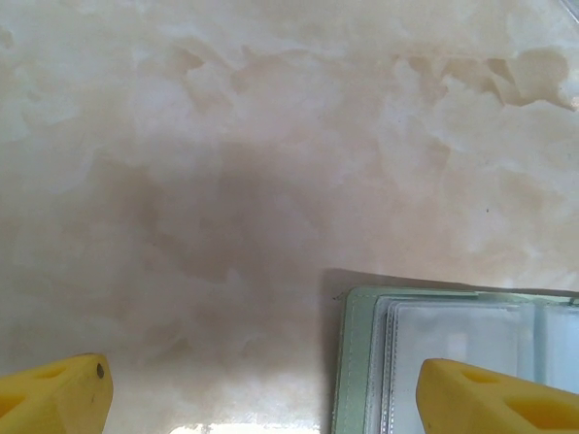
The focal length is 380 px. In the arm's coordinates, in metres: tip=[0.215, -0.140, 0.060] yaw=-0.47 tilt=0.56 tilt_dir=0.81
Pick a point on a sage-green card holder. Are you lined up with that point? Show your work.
Sage-green card holder: pixel (356, 389)
Going straight down, the gripper lands at: (240, 337)
Offset right in the image ≈ 0.042 m
Offset up in the image ≈ -0.018 m
Image right, in the arm's axes = (cos(yaw), sin(yaw)) = (cos(-0.47), sin(-0.47)) = (0.892, -0.453)
Image up, in the arm's axes = (-sin(yaw), cos(yaw)) = (0.453, 0.892)
Move = offset right × image right + offset up × image up = 0.042 × (0.892, -0.453) + (-0.018) × (0.453, 0.892) = (0.029, -0.035) m
Target = tip + move = (0.215, -0.140) + (0.029, -0.035) = (0.244, -0.175) m
Distance to move = √(0.029² + (-0.035)²) = 0.045 m
Lined up (within 0.02 m)? 0.045 ≥ 0.02, so no
